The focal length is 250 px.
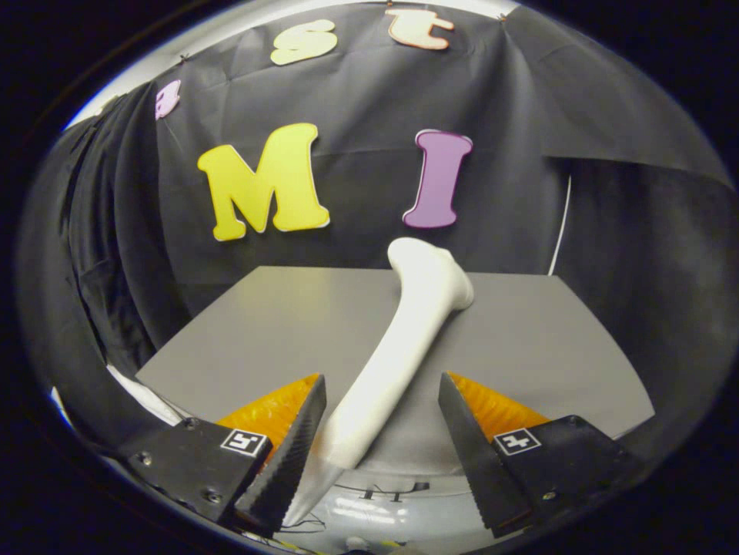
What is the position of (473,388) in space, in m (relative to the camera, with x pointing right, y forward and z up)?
(0.055, 0.113, -0.069)

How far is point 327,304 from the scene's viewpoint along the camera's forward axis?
27.8cm

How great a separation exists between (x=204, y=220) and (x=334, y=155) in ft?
1.41

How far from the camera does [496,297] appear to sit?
25.8 cm

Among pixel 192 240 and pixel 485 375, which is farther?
pixel 192 240

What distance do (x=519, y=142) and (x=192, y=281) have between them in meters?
1.07

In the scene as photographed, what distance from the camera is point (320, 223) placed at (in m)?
0.59

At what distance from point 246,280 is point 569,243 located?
2.373 feet

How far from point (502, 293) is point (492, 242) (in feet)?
1.24

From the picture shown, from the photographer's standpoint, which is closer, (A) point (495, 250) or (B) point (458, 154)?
(B) point (458, 154)

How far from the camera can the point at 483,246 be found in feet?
1.95

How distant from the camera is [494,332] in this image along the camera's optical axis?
20.1 cm

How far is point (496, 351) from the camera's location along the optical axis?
0.18 metres

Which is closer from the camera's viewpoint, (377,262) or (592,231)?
(592,231)

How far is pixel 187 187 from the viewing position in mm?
535

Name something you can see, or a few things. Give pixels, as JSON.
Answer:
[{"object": "white garment steamer", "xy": [401, 339]}]

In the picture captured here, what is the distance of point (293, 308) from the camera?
0.27 m

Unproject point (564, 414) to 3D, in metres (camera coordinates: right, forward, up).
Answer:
(0.130, 0.100, -0.107)
